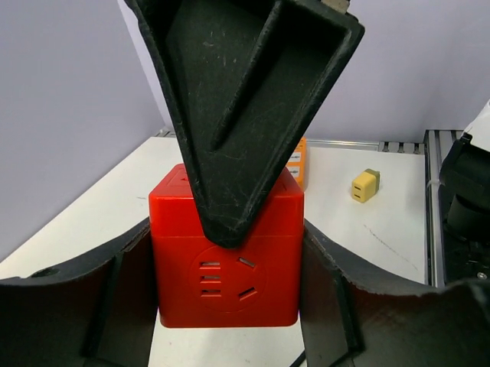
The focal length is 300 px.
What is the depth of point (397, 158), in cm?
59.0
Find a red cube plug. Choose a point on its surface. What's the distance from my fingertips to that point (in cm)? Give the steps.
Where the fingertips would meet: pixel (231, 221), depth ≈ 14.9 cm
Red cube plug: pixel (213, 286), depth ≈ 11.6 cm
Forward = object depth − fingertip depth = 11.6 − 14.9 = -3.3 cm
Right of the fingertips ≈ -0.6 cm
Down from the fingertips ≈ 2.2 cm
Straight-line distance = √(forward² + right² + down²) = √((-3.3)² + (-0.6)² + 2.2²) = 4.0 cm
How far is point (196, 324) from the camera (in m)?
0.123
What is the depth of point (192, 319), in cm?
12.2
